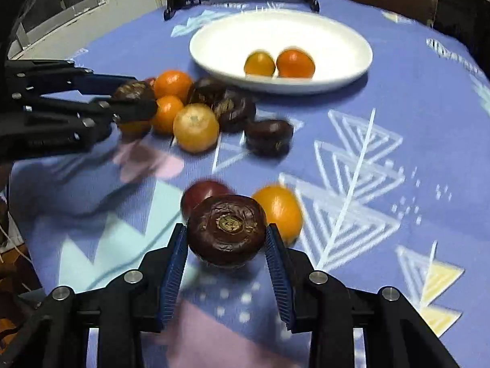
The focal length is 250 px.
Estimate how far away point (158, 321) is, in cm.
6.1
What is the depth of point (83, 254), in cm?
14.8
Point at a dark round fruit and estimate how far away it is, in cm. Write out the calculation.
Pixel: (226, 227)
Opposite edges: (187, 230), (265, 230)
Apparent span = 265 - 187 = 78 px
True span: about 3.8 cm
Distance = focal length * true span / apparent span = 250 * 3.8 / 78 = 12.2 cm
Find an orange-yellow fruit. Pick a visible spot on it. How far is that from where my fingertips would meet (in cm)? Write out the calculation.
Where the fingertips would meet: at (229, 236), depth: about 12.9 cm
Orange-yellow fruit: at (195, 123), depth: about 21.2 cm
Forward = object depth - fingertip depth = 21.2 - 12.9 = 8.3 cm
Right of the fingertips: about -2.9 cm
Down from the fingertips: about -7.5 cm
Straight-line distance = sqrt(forward^2 + right^2 + down^2) = sqrt(8.3^2 + (-2.9)^2 + (-7.5)^2) = 11.6 cm
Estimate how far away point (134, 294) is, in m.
0.067
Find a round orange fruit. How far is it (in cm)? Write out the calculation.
Pixel: (282, 210)
Opposite edges: (266, 186), (297, 236)
Apparent span = sqrt((297 - 266)^2 + (236 - 186)^2) = 59 px
True span: about 3.8 cm
Distance = focal length * true span / apparent span = 250 * 3.8 / 59 = 16.1 cm
